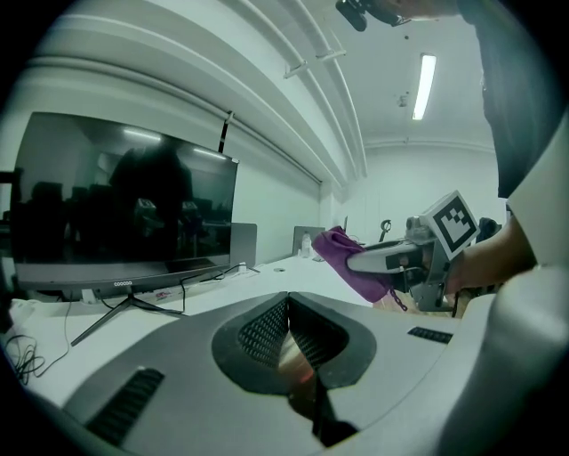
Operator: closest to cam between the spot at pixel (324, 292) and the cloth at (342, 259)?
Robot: cloth at (342, 259)
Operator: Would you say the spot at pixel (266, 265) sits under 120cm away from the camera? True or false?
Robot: True
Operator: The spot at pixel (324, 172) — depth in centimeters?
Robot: 187.8
